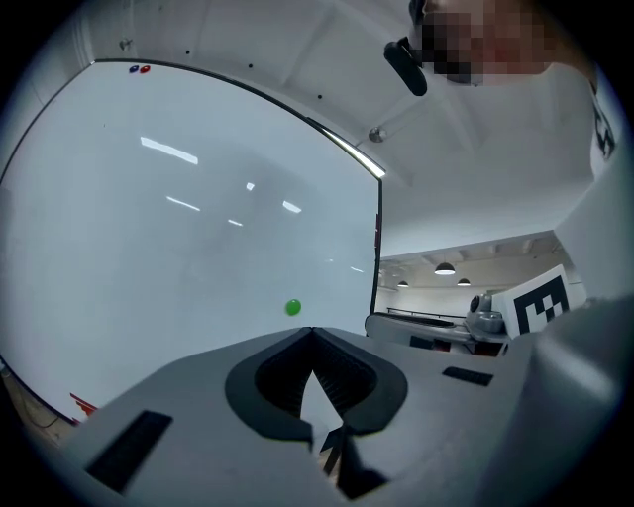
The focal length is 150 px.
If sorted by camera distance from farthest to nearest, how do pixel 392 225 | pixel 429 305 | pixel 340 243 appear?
pixel 429 305 > pixel 392 225 > pixel 340 243

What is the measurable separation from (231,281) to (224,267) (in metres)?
0.025

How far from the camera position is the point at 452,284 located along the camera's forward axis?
3.413m

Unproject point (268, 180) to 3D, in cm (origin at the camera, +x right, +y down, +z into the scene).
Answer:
(-9.4, -14.3, 27.0)

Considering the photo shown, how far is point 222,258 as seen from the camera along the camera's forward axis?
8.37 inches

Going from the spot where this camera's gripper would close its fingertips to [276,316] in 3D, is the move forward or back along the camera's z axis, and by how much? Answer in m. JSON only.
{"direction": "forward", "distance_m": 0.143}

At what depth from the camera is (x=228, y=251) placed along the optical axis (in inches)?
8.62

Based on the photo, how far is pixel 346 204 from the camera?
1.281ft

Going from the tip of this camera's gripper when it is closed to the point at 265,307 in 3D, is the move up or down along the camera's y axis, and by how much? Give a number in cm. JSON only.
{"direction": "down", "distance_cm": 4.1}

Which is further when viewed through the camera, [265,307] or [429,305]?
[429,305]

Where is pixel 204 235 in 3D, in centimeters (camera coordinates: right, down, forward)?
(-17.4, -2.8, 20.0)

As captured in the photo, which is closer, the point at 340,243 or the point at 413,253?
the point at 340,243

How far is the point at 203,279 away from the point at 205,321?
6.4cm

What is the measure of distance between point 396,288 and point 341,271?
5298mm

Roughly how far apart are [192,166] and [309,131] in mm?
312

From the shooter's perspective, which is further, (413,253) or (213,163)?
(413,253)

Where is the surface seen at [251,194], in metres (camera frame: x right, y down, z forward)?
(-0.118, -0.107, 0.248)

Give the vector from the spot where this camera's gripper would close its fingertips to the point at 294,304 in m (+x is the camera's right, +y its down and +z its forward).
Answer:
(-0.050, 0.045, 0.165)

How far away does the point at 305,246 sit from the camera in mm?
303

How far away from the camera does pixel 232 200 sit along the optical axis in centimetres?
22.8

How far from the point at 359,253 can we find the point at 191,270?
0.371 metres

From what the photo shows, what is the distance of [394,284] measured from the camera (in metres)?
4.777

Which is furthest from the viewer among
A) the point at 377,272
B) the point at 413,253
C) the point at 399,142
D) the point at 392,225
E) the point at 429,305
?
the point at 429,305

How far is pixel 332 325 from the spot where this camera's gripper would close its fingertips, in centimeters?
24.1

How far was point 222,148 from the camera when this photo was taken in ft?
0.719

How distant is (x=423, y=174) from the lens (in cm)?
237.5

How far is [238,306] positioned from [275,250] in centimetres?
11.6
